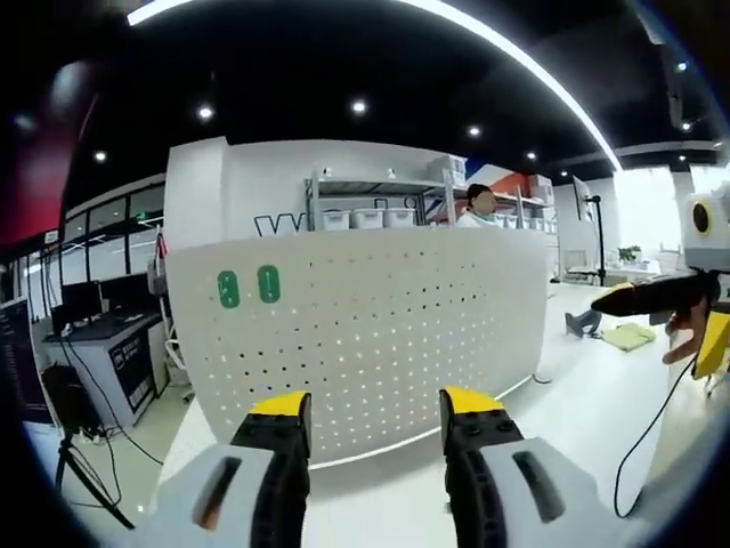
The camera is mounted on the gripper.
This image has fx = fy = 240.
the depth at the surface at <504, 424>? Answer in cm. Digits only.
=> 6.9
Is the surface at <455, 426> or is the surface at <332, 144> the farther one from the camera?
=> surface at <332, 144>
Taking the surface at <292, 257> as the reference, how far behind it is the surface at <550, 304> in depth? Answer in cm. Digits only.
=> 79.1
The surface at <220, 143> — depth? Answer in cm. Digits only.
=> 192.6
Along the viewing direction, how far away is the surface at <245, 305>? Answer in cm. Digits only.
=> 26.0
Roughly how far is the surface at <292, 257> from the surface at <504, 424> in the actual scene? Answer in cm. Digits only.
=> 26.4
How far is the surface at <332, 144> to the surface at <245, 305>? Answer in cm. Digits only.
=> 295.8
